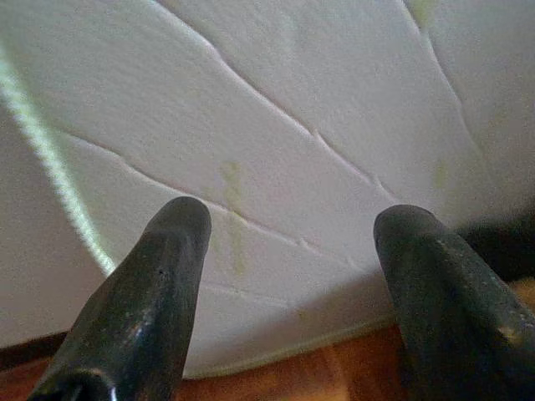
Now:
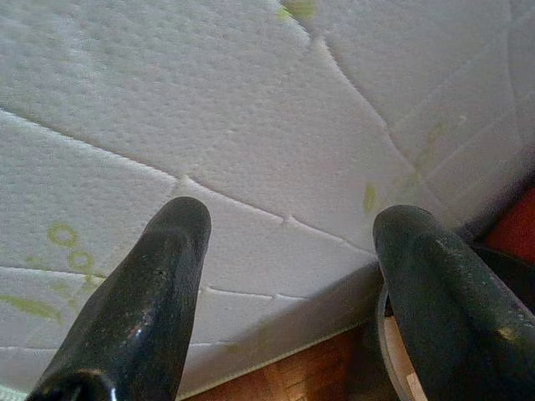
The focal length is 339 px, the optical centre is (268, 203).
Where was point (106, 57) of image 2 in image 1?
[309, 34]
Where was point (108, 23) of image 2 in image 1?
[316, 15]
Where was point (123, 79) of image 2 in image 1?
[312, 48]
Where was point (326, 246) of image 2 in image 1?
hidden
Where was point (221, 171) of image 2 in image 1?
[347, 119]
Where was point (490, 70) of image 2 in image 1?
out of view
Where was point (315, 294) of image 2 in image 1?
hidden
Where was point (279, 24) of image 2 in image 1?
[404, 18]
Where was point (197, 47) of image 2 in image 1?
[356, 30]
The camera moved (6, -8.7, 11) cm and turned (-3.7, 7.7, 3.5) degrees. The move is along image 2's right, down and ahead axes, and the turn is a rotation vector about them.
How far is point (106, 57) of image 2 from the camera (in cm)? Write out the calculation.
Same point in image 1: (309, 34)
Lens distortion: small
With the camera's turn undone = (309, 34) rotated by (3.7, -7.7, -3.5) degrees = (253, 6)
Disparity in x = 253 - 106 = 147 px
Pixels from centre = 253 - 268 = -15 px
Depth = (focal length * move right - pixels from centre * move ahead) / disparity = (339 * 6 - (-15) * 11) / 147 = (2034 - (-165)) / 147 = 2199 / 147 = 15.0 cm
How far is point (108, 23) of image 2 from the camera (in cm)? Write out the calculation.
Same point in image 1: (316, 15)
Lens distortion: small
With the camera's turn undone = (316, 15) rotated by (3.7, -7.7, -3.5) degrees = (259, -14)
Disparity in x = 259 - 108 = 151 px
Pixels from centre = 259 - 268 = -9 px
Depth = (focal length * move right - pixels from centre * move ahead) / disparity = (339 * 6 - (-9) * 11) / 151 = (2034 - (-99)) / 151 = 2133 / 151 = 14.1 cm
